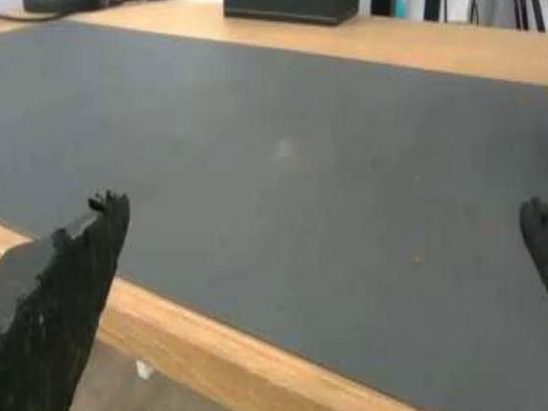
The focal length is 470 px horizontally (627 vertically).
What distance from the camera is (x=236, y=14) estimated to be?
2.637 ft

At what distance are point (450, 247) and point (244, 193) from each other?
146 mm

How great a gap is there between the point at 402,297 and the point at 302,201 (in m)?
0.101

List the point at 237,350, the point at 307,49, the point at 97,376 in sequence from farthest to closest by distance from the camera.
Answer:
the point at 97,376 → the point at 307,49 → the point at 237,350

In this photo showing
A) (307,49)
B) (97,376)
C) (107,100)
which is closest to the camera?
(107,100)

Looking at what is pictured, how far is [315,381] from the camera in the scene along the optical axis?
21.3 centimetres

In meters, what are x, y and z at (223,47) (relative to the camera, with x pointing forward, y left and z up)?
(0.648, 0.069, 0.162)

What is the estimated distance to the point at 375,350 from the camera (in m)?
0.227

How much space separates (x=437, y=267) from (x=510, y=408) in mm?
87

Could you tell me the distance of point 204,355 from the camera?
0.779 feet

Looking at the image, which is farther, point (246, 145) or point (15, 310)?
point (246, 145)

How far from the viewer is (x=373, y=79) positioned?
1.754ft

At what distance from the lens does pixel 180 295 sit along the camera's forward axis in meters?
0.264

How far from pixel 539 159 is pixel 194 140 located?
0.956ft

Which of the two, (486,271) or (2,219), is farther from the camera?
(2,219)

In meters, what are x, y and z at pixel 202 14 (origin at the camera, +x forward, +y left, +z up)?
(0.834, 0.126, 0.253)

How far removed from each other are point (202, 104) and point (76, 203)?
177mm

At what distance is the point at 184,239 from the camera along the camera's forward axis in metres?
0.304

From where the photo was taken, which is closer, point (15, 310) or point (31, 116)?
point (15, 310)

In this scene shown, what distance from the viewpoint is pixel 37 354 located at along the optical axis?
0.292 ft

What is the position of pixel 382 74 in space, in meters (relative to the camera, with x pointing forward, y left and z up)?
(0.547, -0.127, 0.114)

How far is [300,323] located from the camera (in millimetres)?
244

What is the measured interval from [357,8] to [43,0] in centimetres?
56.6
